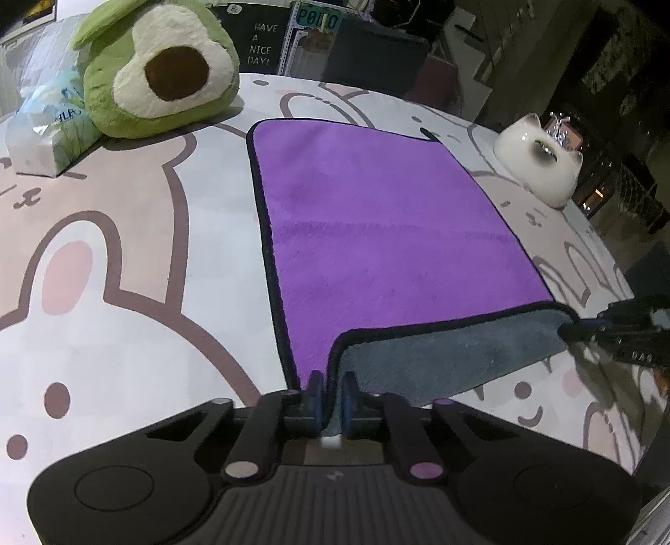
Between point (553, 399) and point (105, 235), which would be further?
point (553, 399)

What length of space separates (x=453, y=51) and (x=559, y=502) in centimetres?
234.7

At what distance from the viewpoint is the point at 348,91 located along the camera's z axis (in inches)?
16.93

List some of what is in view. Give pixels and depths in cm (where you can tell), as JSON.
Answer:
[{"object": "green avocado plush", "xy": [159, 71], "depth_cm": 19.0}, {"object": "white cat figurine", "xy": [540, 164], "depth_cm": 39.7}, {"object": "purple towel", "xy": [377, 227], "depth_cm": 24.4}, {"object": "plastic tissue pack", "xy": [46, 130]}]

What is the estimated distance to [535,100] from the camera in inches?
74.92

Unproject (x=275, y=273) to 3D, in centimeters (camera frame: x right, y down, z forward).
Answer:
(-3.6, -2.0, 19.1)

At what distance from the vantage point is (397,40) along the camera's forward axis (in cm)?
79.7

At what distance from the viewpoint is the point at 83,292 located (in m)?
0.150

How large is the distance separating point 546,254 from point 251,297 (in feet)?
1.193

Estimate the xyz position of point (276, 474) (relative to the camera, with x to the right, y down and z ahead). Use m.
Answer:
(-0.012, 0.036, 0.059)

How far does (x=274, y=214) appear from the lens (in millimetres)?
218

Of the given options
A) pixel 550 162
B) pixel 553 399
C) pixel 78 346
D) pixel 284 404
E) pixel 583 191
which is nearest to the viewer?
pixel 284 404

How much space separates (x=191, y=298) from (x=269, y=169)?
0.138m

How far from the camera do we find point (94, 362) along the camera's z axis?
0.438ft

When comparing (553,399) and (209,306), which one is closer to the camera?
(209,306)

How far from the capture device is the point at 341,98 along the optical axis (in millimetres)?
403

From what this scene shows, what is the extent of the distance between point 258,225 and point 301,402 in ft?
0.497

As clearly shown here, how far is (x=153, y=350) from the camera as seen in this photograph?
0.491ft
